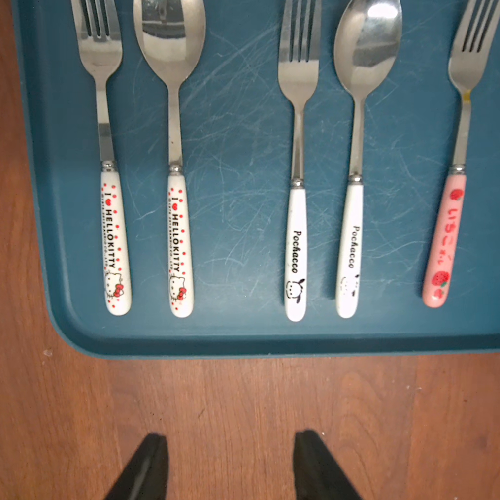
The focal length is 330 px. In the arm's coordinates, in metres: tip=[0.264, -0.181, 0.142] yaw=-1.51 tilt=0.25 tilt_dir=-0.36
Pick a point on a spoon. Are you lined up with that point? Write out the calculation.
Spoon: at (167, 0)
Where the gripper would land: (217, 282)
Gap right in the image ≈ -0.022 m
Gap up in the image ≈ 0.144 m
Image right, in the arm's axes = (cos(yaw), sin(yaw)) = (cos(-1.51), sin(-1.51)) = (0.061, -0.998)
Image up, in the arm's axes = (-sin(yaw), cos(yaw)) = (0.998, 0.061)
Move = gap right · image right + gap up · image up = -0.022 · (0.061, -0.998) + 0.144 · (0.998, 0.061) = (0.142, 0.031) m
Goal = tip + move = (0.264, -0.181) + (0.142, 0.031) = (0.406, -0.150) m
Distance to move = √(0.142² + 0.031²) = 0.145 m
Lined up (within 0.02 m)? 0.145 ≥ 0.02, so no
